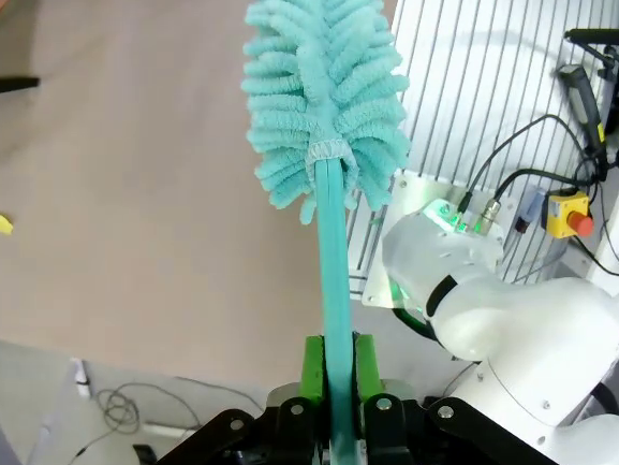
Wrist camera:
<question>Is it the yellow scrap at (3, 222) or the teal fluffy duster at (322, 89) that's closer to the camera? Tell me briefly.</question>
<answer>That's the teal fluffy duster.</answer>
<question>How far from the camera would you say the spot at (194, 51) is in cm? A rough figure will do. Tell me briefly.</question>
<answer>Looks like 37 centimetres.</answer>
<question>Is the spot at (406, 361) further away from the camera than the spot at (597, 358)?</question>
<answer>yes</answer>
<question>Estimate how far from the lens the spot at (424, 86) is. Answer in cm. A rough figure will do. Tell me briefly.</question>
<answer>Somewhere near 54 centimetres.</answer>
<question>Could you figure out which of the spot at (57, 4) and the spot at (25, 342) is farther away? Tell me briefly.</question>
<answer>Farther: the spot at (25, 342)</answer>
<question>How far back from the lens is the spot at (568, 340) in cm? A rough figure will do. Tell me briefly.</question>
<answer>27 centimetres from the camera.</answer>
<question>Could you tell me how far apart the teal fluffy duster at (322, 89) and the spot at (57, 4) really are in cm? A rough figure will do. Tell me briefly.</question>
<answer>Approximately 41 centimetres.</answer>
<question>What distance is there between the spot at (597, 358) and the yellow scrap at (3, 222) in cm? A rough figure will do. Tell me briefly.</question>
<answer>It's about 69 centimetres.</answer>
